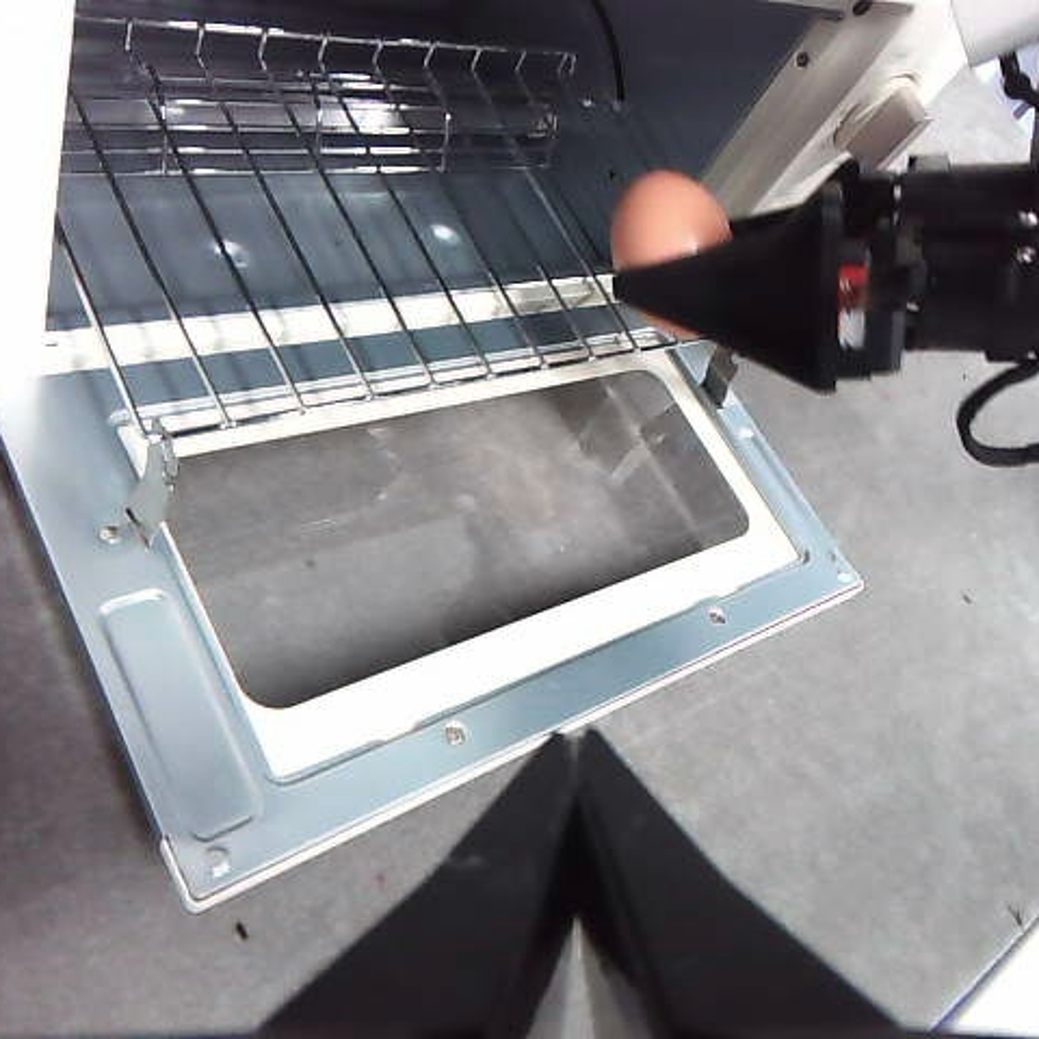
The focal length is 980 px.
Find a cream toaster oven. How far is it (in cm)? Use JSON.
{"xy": [390, 503], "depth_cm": 38.4}
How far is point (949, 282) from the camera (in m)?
0.305
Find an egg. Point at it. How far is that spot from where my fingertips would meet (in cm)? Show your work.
Where the fingertips would meet: at (585, 757), depth ≈ 12.3 cm
Egg: at (669, 217), depth ≈ 34.4 cm
Ahead = object depth - fingertip depth = 34.4 - 12.3 = 22.1 cm
Right of the fingertips ≈ 3.1 cm
Down from the fingertips ≈ -13.6 cm
Straight-line distance = sqrt(ahead^2 + right^2 + down^2) = sqrt(22.1^2 + 3.1^2 + (-13.6)^2) = 26.1 cm
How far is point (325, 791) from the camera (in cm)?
27.3
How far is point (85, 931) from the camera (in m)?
0.265
